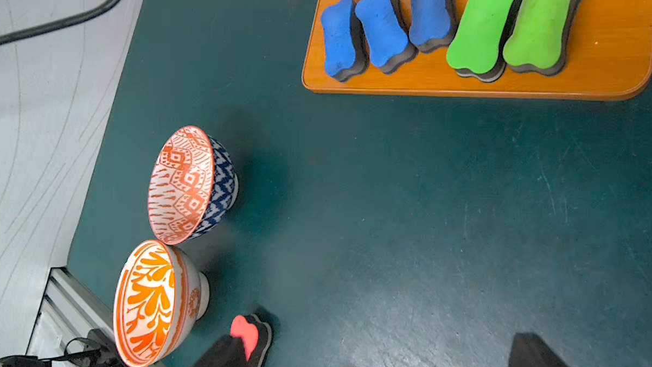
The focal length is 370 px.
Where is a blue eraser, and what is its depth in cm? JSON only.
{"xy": [391, 50], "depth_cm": 30.6}
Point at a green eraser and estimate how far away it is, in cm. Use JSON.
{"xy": [536, 46], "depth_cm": 24.3}
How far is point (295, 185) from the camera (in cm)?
37.1
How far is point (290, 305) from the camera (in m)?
0.341
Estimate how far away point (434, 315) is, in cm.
26.9
